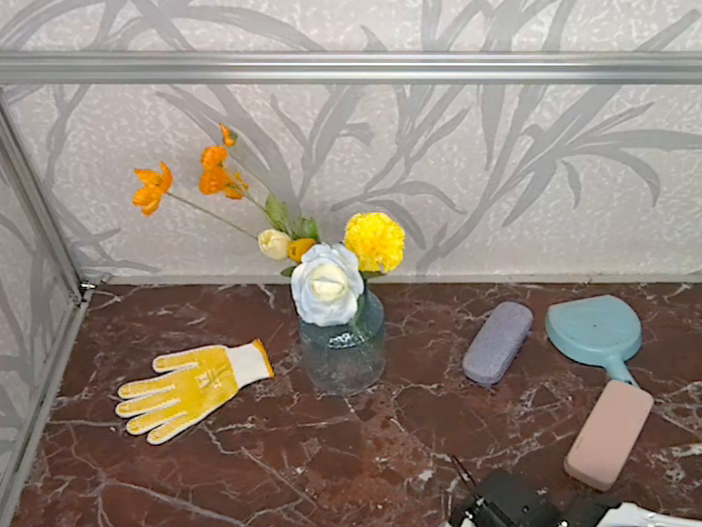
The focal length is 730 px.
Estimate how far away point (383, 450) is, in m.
1.025
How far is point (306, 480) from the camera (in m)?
0.997
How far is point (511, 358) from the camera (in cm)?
111.6
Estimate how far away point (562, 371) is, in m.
1.118
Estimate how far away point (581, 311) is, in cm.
118.8
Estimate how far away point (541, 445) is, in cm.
103.6
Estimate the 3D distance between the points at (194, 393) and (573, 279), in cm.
65.4
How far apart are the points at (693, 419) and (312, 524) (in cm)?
56.2
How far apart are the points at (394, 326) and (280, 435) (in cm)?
26.2
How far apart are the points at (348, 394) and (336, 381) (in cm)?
2.9
